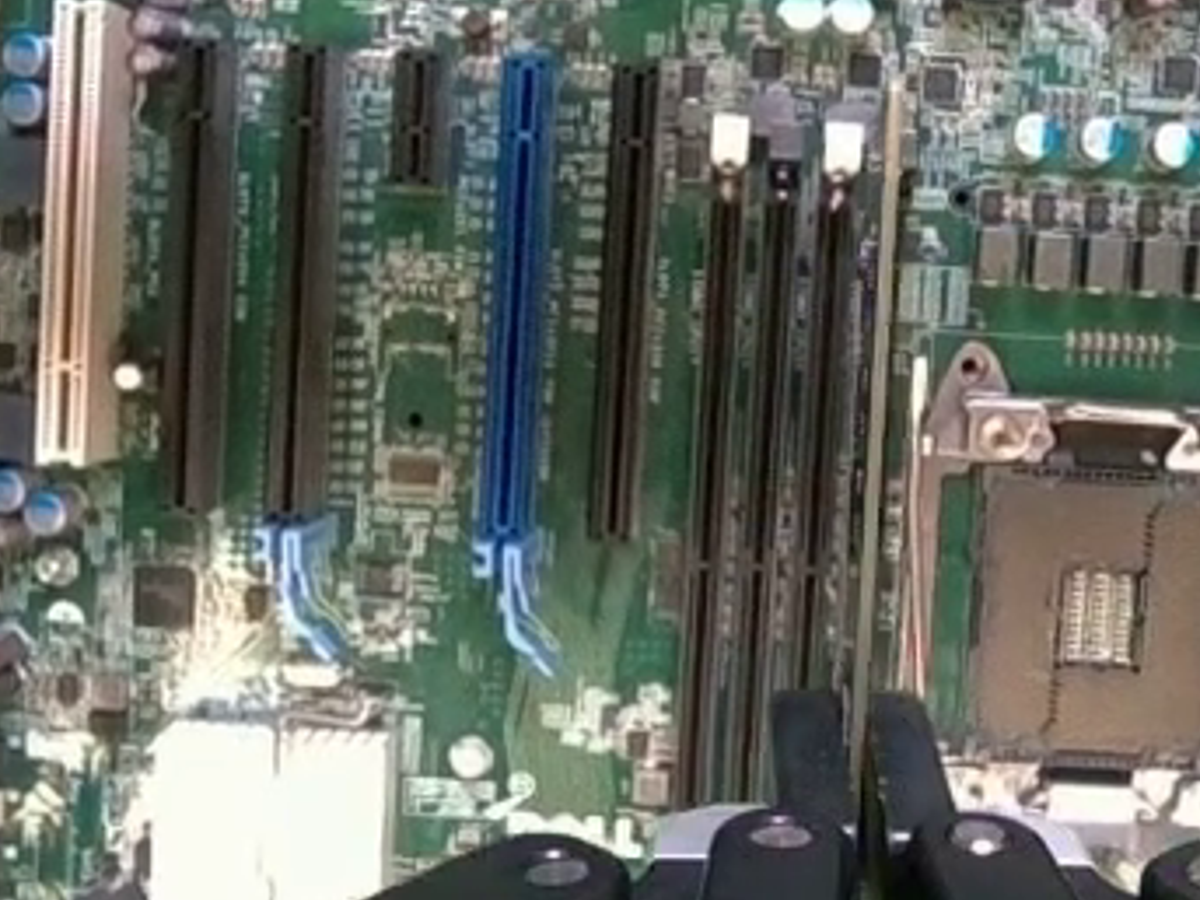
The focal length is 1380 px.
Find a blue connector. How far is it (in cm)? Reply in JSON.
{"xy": [533, 71], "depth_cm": 24.9}
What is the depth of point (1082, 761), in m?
0.267
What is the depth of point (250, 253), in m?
0.262
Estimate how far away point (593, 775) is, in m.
0.268
